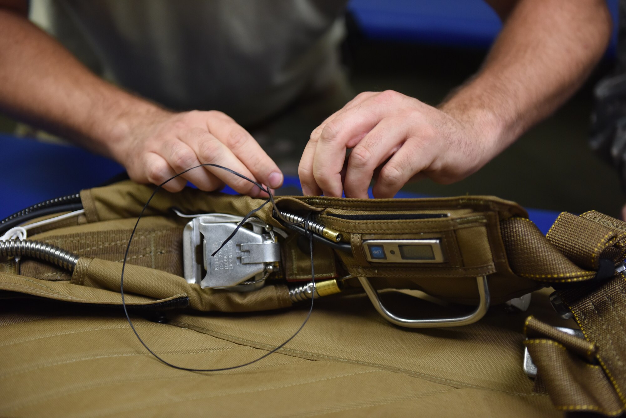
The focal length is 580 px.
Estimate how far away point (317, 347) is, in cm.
50.4
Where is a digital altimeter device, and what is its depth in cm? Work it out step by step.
Position in the image: (403, 251)
Edge pixels: (365, 250), (442, 253)
Size in pixels = sqrt((442 - 365)^2 + (253 - 250)^2) = 77 px
Actual size: about 6.2 cm
Distance = focal length * actual size / size in pixels = 580 * 6.2 / 77 = 46.7 cm
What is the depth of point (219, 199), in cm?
55.2
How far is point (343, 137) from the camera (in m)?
0.513
